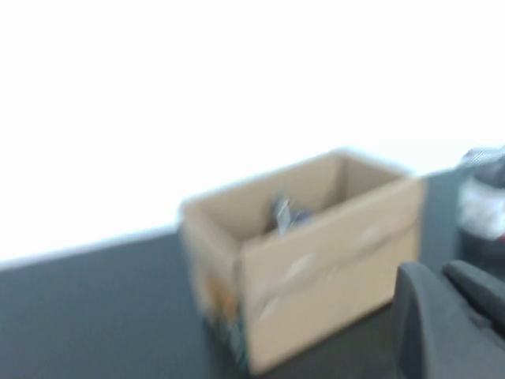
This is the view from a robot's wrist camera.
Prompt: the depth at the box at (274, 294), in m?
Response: 0.374 meters

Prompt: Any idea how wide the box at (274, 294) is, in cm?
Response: 15.7 centimeters

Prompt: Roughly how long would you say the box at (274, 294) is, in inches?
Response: 8.8 inches

